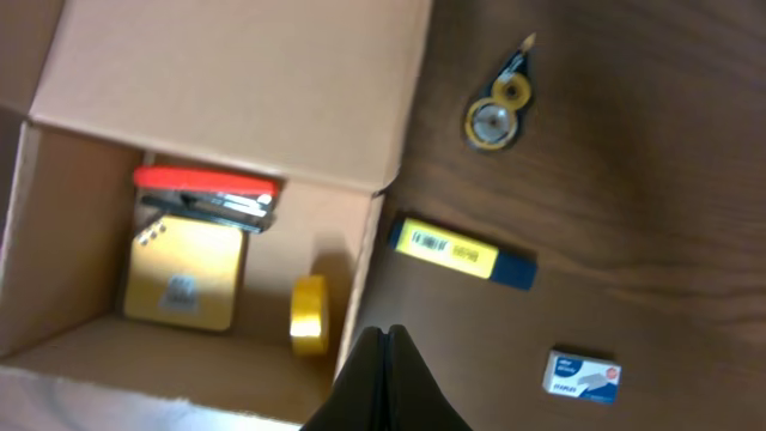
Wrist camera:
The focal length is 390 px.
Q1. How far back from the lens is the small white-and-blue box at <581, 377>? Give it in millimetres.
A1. 301

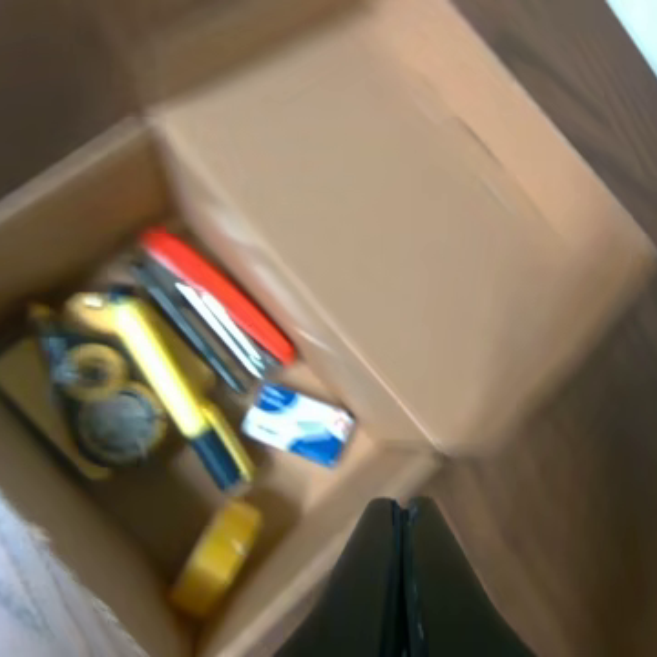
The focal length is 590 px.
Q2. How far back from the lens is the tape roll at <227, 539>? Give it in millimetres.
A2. 272

